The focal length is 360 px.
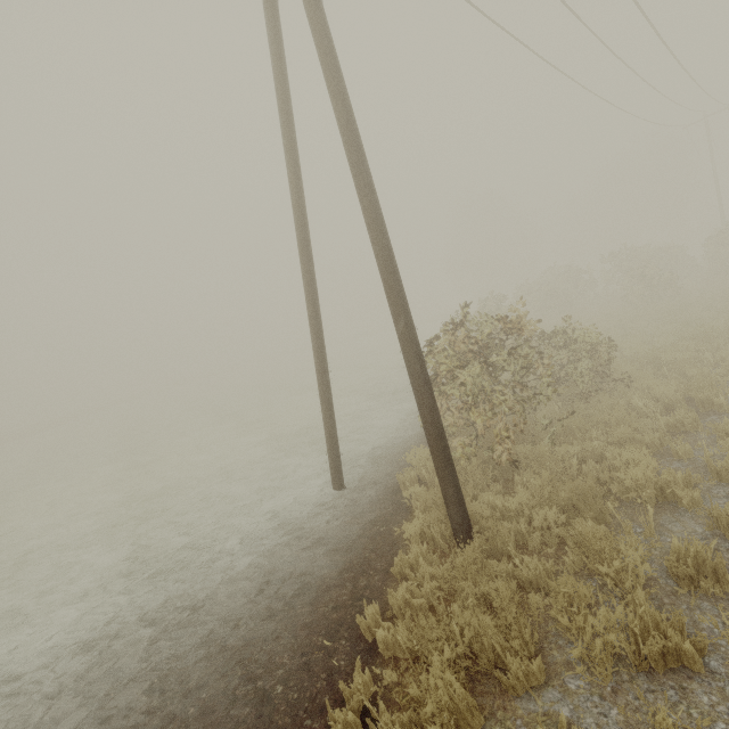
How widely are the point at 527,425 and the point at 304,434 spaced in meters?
8.70

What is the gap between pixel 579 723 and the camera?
2805mm

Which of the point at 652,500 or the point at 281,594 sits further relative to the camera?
the point at 281,594

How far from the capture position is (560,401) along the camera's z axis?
9320mm

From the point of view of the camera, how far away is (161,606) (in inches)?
235

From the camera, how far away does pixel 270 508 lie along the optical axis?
8461 mm

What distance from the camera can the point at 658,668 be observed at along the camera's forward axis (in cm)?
296

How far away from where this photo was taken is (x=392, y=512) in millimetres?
6793

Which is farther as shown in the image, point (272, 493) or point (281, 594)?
point (272, 493)

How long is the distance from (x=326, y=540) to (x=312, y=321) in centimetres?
398

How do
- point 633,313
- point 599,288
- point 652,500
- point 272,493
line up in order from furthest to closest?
point 599,288 > point 633,313 > point 272,493 > point 652,500

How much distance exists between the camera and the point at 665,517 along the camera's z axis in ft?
15.3

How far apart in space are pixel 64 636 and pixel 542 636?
23.7ft

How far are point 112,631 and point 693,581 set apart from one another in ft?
25.4

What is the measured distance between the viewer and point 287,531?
720 cm

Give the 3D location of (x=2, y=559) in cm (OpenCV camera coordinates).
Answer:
(-981, 530, 988)

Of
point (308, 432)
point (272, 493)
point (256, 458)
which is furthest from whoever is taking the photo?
point (308, 432)

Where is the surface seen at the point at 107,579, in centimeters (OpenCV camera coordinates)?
(-518, 433, 735)

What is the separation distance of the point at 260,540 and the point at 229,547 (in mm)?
663

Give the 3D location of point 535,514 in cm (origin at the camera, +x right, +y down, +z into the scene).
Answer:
(234, 205, 498)

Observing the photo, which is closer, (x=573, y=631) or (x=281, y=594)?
(x=573, y=631)

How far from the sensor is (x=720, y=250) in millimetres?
21906
